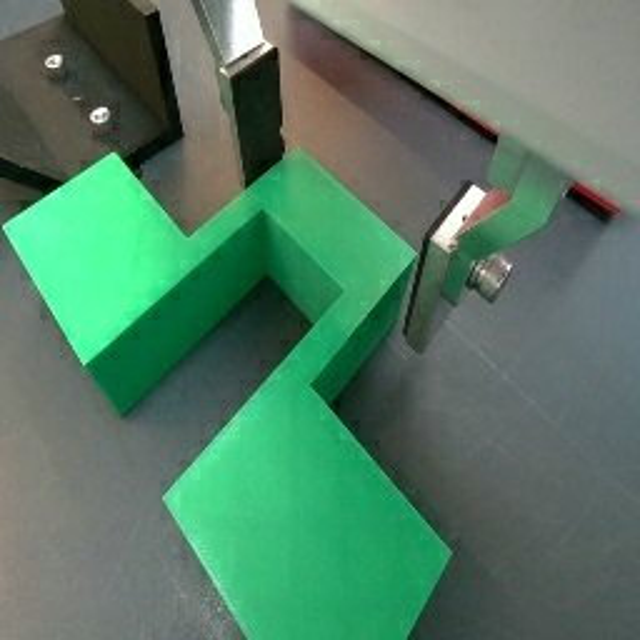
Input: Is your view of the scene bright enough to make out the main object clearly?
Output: Yes, it's clearly lit
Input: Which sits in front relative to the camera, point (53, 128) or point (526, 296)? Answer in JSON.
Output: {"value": "point (526, 296)"}
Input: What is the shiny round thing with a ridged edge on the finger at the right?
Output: A screw or bolt head
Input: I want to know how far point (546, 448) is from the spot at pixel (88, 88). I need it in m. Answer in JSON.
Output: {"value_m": 0.255}
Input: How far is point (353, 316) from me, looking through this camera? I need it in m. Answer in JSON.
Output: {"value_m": 0.126}
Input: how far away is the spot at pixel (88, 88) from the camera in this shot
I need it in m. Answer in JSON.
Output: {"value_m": 0.211}
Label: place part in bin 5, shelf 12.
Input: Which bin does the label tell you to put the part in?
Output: The label says to put the part in bin 5.
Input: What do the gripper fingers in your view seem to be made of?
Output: Metal
